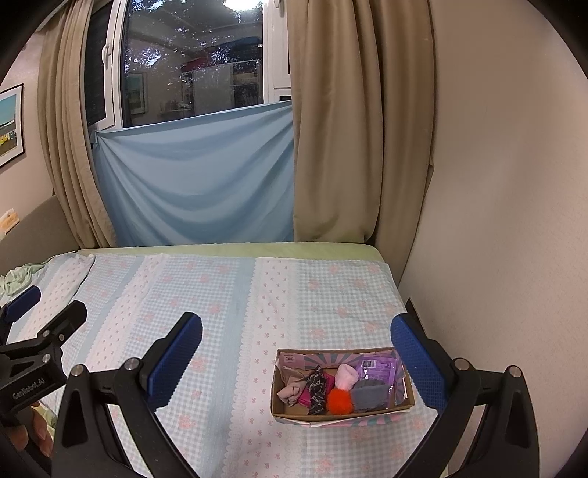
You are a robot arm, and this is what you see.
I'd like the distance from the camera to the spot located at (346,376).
18.1 in
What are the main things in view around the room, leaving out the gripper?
Window, curtains, bed with a bedspread, box of items, framed picture, walls
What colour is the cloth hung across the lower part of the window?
Light blue
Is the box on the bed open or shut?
The box is open at the top.
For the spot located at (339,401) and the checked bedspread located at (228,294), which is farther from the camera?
the checked bedspread
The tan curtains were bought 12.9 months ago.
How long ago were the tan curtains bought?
12.9 months ago
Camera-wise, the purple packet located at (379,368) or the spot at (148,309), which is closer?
the purple packet located at (379,368)
